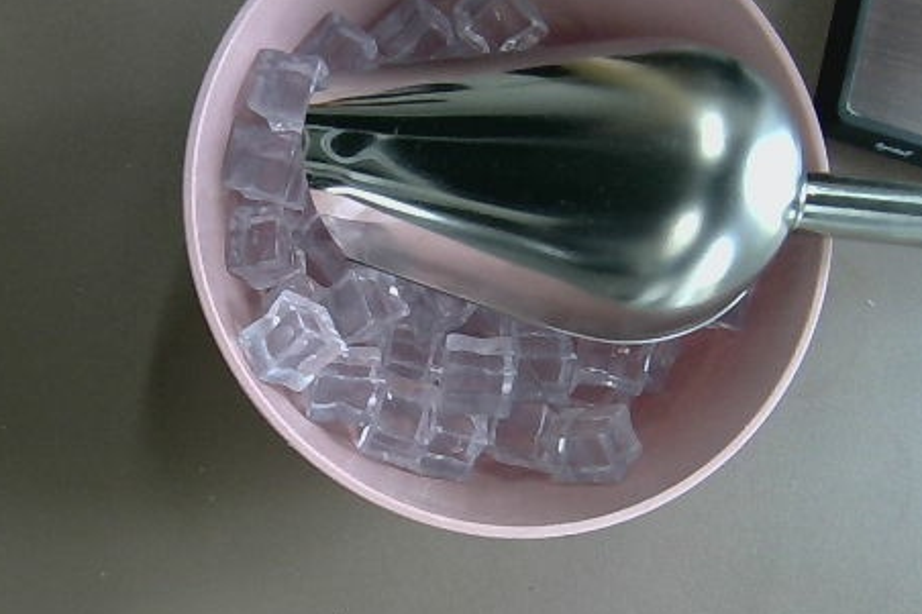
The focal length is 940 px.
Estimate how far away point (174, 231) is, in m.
0.366
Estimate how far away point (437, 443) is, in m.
0.324
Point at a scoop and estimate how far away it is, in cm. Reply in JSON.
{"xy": [602, 192], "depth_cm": 27.0}
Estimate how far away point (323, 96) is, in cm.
29.2
